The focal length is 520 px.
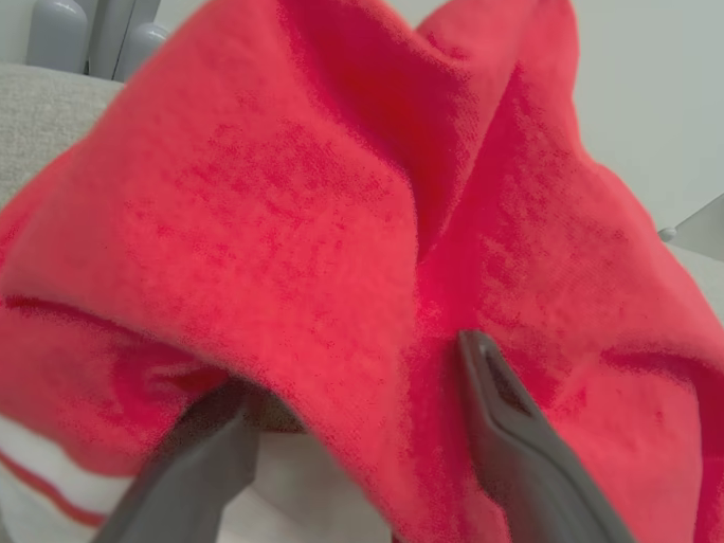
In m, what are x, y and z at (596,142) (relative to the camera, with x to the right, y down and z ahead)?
(0.312, -0.170, 0.738)

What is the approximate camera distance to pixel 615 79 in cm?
66.2

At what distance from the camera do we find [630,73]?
0.662 m

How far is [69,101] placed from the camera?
174 mm

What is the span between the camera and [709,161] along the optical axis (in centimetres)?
84.7

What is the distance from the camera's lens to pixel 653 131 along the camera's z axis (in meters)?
0.755

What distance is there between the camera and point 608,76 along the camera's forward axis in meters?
0.653

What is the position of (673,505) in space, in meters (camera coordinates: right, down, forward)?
(0.079, 0.059, 0.127)

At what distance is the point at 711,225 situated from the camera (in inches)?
89.74

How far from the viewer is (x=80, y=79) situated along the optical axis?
18.5 cm

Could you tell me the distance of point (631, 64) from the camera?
0.649 meters

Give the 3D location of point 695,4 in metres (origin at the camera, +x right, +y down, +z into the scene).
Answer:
(0.361, -0.287, 0.610)
